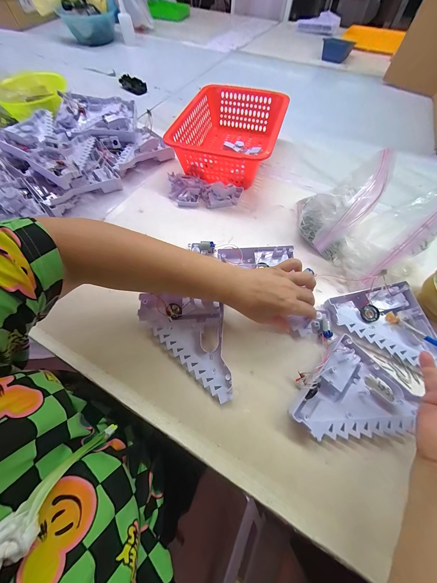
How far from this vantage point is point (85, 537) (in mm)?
184

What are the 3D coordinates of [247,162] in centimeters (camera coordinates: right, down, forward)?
(5.7, -25.4, 40.8)

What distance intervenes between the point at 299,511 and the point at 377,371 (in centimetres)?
19.2

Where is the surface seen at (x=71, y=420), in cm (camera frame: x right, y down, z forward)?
(-16.3, 14.3, 23.0)

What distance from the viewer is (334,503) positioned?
23.3 cm

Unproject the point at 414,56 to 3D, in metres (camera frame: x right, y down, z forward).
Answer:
(0.652, -0.783, 0.692)

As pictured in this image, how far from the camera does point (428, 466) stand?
19.8cm

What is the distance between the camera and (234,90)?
54.4 centimetres

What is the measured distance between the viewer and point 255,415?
27.7 cm

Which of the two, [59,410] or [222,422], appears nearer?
[59,410]

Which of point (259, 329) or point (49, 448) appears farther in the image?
point (259, 329)

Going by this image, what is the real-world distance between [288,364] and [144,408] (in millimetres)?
210

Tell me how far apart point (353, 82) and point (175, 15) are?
1.020 metres

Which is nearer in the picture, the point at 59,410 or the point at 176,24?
the point at 59,410

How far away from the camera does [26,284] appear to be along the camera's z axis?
194mm

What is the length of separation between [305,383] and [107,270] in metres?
0.282

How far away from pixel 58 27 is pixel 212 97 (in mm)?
1302

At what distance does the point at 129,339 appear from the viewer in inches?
12.69

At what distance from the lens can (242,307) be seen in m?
0.272

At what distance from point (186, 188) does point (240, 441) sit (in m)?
0.482

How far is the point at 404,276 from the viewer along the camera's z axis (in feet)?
1.212

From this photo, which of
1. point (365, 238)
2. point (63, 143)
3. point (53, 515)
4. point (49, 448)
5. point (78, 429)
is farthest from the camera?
point (63, 143)

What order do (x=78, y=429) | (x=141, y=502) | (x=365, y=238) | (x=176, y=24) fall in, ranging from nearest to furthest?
1. (x=78, y=429)
2. (x=141, y=502)
3. (x=365, y=238)
4. (x=176, y=24)
